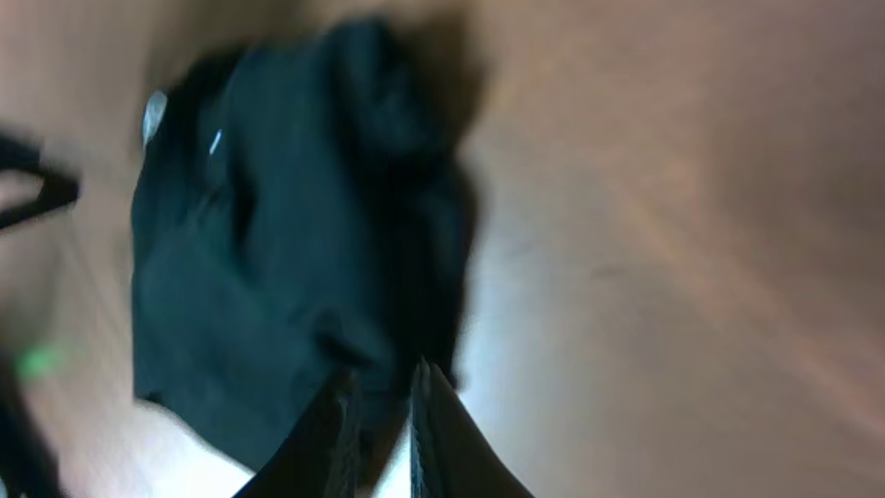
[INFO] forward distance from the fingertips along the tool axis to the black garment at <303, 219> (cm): 12.6
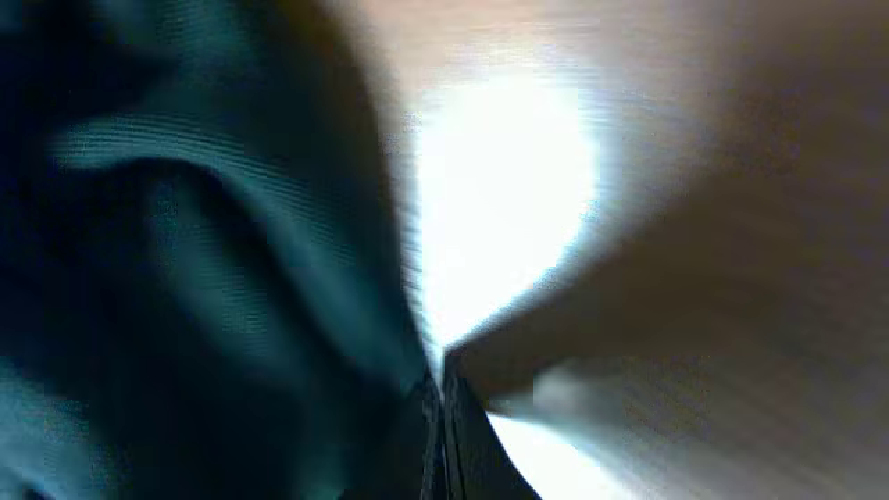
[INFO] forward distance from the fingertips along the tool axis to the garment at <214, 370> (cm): 1.6
